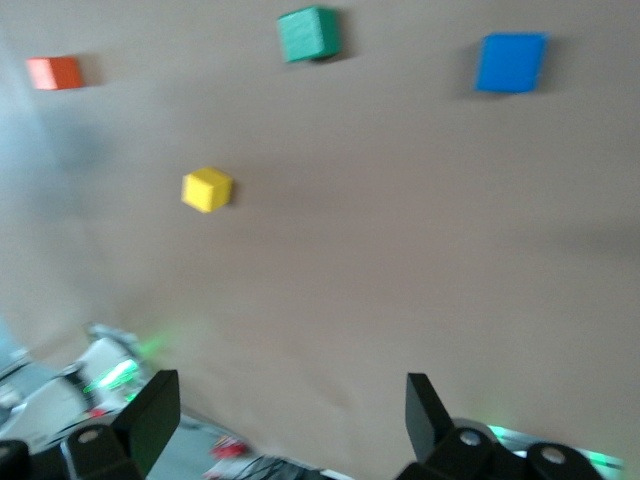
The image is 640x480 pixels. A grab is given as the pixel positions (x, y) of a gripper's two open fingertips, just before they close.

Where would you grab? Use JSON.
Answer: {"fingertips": [[471, 61], [552, 64]]}

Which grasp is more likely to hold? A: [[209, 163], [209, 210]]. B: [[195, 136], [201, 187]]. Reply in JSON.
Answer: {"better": "A", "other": "finger_hits_object"}

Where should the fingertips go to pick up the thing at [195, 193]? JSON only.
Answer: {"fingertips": [[216, 212], [223, 171]]}

